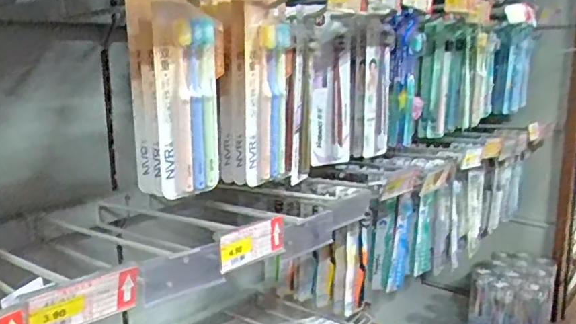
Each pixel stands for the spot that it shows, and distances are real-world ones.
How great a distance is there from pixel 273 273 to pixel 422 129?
43.0 cm

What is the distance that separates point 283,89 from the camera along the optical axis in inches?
26.12

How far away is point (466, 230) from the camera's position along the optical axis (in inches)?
49.48

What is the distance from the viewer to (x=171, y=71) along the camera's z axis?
21.47 inches

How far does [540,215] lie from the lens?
174.0cm

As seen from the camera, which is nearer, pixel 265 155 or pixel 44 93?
pixel 265 155

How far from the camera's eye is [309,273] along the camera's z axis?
3.274 ft

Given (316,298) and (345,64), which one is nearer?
(345,64)

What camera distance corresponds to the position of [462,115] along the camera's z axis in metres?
1.16

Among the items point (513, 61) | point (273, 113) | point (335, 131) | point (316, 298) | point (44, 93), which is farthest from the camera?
point (513, 61)

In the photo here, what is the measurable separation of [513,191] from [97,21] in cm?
128.5

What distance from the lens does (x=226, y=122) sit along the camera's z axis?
0.66 meters

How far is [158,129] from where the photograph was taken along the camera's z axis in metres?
0.56

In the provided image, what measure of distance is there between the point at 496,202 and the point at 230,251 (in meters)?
1.12

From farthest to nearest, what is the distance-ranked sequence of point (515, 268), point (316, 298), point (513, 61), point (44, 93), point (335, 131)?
point (515, 268) > point (513, 61) > point (316, 298) > point (335, 131) > point (44, 93)

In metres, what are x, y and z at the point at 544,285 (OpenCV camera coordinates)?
(0.705, 0.341, 1.487)

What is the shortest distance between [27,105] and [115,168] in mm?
173

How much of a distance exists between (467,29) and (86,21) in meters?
0.68

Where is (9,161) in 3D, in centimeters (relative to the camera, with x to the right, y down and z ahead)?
(-38.6, 0.0, 70.6)

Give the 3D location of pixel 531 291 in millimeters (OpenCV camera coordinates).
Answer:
(650, 346, 1438)

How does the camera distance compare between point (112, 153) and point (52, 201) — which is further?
point (112, 153)

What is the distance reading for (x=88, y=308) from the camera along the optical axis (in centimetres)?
42.4

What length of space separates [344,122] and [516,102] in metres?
0.89
